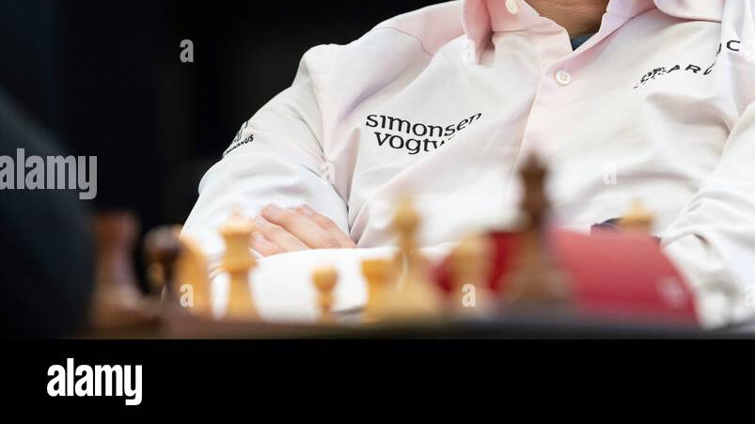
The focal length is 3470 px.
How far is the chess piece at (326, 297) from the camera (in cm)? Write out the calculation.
Endpoints: (324, 267), (324, 321)
Real span: about 3.3 cm
Span in the image = 321 - 267 = 54 px
Distance = focal length * real span / span in the image = 3470 * 3.3 / 54 = 212.1 cm
